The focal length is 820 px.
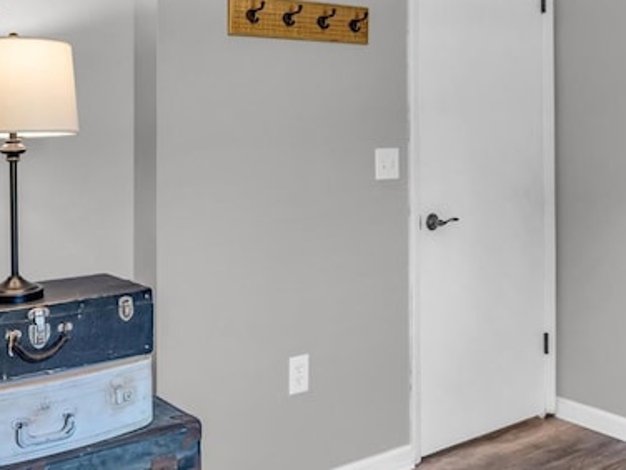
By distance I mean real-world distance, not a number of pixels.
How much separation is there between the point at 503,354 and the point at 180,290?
5.13 ft

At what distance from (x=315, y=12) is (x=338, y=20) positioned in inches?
4.0

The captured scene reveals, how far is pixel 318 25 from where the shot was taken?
2698 mm

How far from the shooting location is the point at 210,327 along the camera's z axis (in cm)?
257

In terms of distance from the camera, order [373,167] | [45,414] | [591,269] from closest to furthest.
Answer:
[45,414], [373,167], [591,269]

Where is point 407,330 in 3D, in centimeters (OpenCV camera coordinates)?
(35, 36, 307)

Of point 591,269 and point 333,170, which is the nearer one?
point 333,170

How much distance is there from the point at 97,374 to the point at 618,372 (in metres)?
2.31

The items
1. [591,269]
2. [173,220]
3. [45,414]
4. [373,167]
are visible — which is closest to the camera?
[45,414]

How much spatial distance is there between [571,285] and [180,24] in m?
2.05

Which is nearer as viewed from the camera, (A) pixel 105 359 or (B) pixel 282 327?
(A) pixel 105 359

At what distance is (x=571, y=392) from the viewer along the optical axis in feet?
11.7

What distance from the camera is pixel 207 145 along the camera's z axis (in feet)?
8.22

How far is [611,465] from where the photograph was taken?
3.10 metres

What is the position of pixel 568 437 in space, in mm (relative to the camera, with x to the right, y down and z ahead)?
(1054, 831, 3392)

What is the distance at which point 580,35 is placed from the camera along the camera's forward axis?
3372 millimetres

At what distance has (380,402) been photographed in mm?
3005

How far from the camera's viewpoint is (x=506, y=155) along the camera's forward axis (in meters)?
3.37

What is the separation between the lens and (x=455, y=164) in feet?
10.5

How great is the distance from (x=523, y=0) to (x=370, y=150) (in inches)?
42.2

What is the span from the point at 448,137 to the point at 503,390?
1.11 metres

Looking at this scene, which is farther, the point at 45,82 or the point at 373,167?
the point at 373,167

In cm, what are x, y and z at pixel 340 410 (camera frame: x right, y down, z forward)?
(10, 61, 289)
